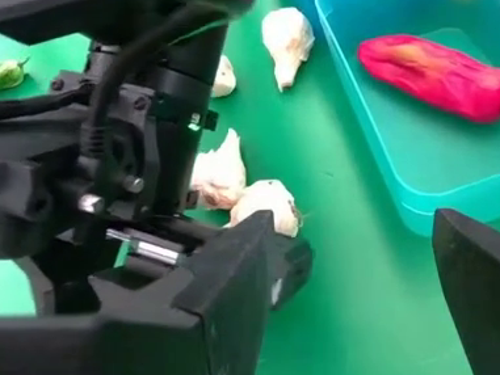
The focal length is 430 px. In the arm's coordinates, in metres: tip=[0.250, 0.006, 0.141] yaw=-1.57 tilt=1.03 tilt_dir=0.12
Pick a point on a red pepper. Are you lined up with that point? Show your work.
Red pepper: pixel (437, 75)
Spot straight below the gripper: (384, 359)
Gap right in the picture ≈ 0.053 m
Gap up in the picture ≈ 0.166 m
Picture right, in the arm's axes = (cos(yaw), sin(yaw)) = (cos(-1.57), sin(-1.57)) = (0.001, -1.000)
Picture up, in the arm's axes = (-sin(yaw), cos(yaw)) = (1.000, 0.001)
Move = gap right × picture right + gap up × picture up = 0.053 × (0.001, -1.000) + 0.166 × (1.000, 0.001) = (0.166, -0.053) m
Goal = tip + move = (0.250, 0.006) + (0.166, -0.053) = (0.416, -0.047) m
Length of the move = √(0.166² + (-0.053)²) = 0.174 m
Lined up (within 0.02 m)? 0.174 ≥ 0.02, so no
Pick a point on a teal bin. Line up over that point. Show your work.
Teal bin: pixel (470, 169)
Spot straight below the gripper: (384, 359)
Gap right in the picture ≈ 0.065 m
Gap up in the picture ≈ 0.110 m
Picture right, in the arm's axes = (cos(yaw), sin(yaw)) = (cos(-1.57), sin(-1.57)) = (0.001, -1.000)
Picture up, in the arm's axes = (-sin(yaw), cos(yaw)) = (1.000, 0.001)
Move = gap right × picture right + gap up × picture up = 0.065 × (0.001, -1.000) + 0.110 × (1.000, 0.001) = (0.110, -0.065) m
Goal = tip + move = (0.250, 0.006) + (0.110, -0.065) = (0.360, -0.059) m
Length of the move = √(0.110² + (-0.065)²) = 0.128 m
Lined up before moving (within 0.02 m)? 0.128 ≥ 0.02, so no
